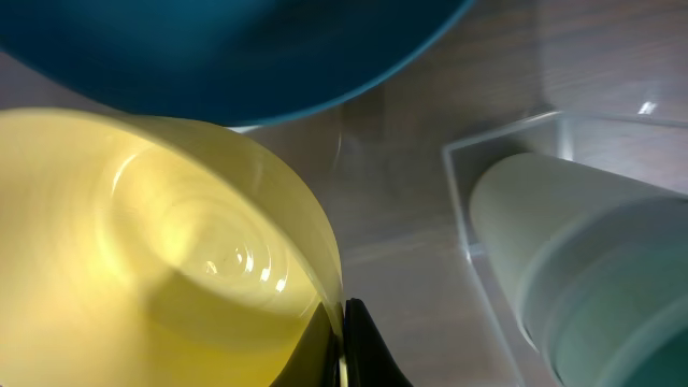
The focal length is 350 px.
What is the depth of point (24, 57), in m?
0.114
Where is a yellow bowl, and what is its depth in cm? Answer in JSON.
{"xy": [170, 272], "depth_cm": 13.7}
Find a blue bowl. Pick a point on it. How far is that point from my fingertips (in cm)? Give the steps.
Where the fingertips would meet: at (341, 318), depth ≈ 9.5 cm
Blue bowl: at (230, 62), depth ≈ 14.2 cm
Ahead = object depth − fingertip depth = 14.2 − 9.5 = 4.7 cm
Right of the fingertips ≈ -4.6 cm
Down from the fingertips ≈ -8.7 cm
Distance = √(ahead² + right² + down²) = √(4.7² + (-4.6)² + (-8.7)²) = 10.9 cm
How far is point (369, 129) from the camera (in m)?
0.196
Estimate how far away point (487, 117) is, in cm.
19.5
